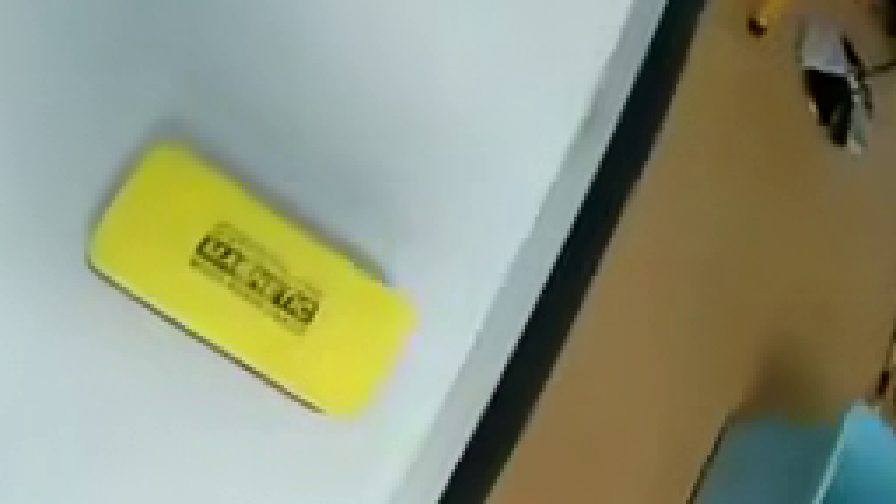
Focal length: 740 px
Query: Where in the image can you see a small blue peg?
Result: small blue peg not visible
